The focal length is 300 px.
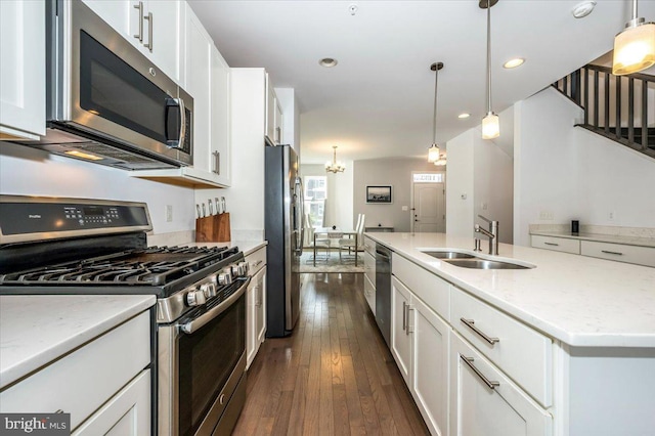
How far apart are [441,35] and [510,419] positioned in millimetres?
2566

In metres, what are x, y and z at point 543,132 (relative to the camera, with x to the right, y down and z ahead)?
(2.70, -1.06, 3.74)

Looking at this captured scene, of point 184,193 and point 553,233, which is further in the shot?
point 553,233

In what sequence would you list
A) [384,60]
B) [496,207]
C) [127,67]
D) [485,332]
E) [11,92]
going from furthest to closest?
[496,207], [384,60], [127,67], [485,332], [11,92]

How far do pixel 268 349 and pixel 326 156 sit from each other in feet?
19.4

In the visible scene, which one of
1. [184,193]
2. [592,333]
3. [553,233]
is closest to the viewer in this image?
[592,333]

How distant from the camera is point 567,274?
119 cm

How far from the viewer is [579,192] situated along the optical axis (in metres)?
3.72

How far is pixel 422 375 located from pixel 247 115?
2297mm

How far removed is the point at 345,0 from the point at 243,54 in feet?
3.70

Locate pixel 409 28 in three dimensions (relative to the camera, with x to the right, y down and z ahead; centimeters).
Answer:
(62, -144, 227)

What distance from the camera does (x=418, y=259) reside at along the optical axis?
5.25ft

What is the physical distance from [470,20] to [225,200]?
236 cm

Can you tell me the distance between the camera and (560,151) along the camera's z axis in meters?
3.75

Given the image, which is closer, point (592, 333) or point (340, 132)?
point (592, 333)

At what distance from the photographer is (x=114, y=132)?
1.06 metres

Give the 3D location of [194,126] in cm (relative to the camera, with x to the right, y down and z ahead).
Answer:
(-78, -54, 178)

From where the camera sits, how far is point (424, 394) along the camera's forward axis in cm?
150

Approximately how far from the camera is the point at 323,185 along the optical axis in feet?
29.1

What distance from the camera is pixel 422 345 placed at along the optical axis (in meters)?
1.53

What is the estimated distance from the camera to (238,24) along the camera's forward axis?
2.22m

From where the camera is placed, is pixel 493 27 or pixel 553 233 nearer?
pixel 493 27

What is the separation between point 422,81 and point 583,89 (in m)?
2.20
